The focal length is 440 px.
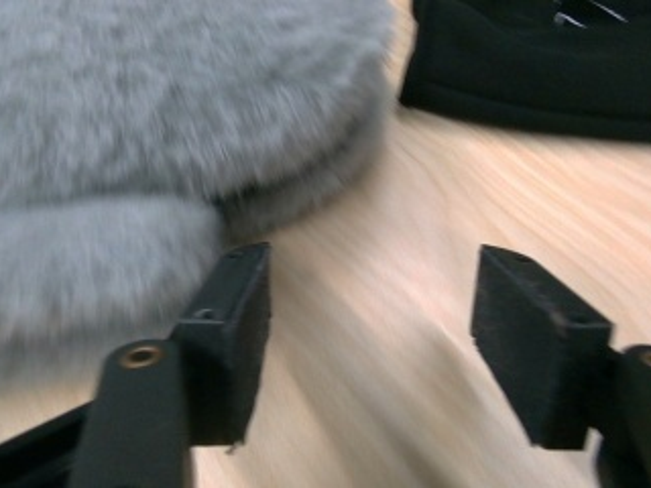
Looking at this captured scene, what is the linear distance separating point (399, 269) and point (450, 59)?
7.7 cm

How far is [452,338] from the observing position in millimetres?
123

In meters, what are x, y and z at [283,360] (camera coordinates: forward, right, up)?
(0.122, -0.011, -0.032)

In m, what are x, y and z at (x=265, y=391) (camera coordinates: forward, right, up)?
(0.119, -0.016, -0.040)

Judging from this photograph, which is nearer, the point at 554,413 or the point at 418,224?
the point at 554,413

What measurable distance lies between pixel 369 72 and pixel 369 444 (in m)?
0.107

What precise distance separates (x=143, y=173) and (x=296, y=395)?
71mm

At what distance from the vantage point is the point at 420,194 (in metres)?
0.147

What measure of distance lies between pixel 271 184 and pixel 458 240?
0.060m

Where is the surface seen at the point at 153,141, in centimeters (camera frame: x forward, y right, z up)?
(11.6, -4.5, 2.7)

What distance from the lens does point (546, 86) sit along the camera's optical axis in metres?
0.150

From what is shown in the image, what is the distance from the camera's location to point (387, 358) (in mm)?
121

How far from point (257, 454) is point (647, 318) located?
0.375ft

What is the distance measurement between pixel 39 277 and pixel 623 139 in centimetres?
18.6

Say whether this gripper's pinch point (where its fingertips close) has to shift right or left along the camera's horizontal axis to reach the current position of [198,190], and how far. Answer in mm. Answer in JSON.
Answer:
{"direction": "left", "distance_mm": 44}

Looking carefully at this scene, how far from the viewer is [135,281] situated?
0.356ft

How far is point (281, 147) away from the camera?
0.126 meters

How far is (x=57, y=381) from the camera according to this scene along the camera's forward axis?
0.401 ft

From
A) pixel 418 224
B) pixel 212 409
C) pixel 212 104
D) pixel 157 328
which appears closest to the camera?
pixel 212 409

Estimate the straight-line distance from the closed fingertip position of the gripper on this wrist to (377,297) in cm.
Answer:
2.1

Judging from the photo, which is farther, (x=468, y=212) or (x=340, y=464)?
(x=468, y=212)

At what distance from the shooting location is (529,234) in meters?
0.138

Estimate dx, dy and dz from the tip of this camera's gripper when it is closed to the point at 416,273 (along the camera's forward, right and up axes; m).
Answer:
(0.021, 0.018, -0.002)

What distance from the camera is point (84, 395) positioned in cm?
11.3

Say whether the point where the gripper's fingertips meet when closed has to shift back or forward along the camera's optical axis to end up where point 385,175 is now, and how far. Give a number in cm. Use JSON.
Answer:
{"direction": "forward", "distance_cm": 3.8}

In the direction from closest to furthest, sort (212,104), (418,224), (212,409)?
(212,409)
(212,104)
(418,224)
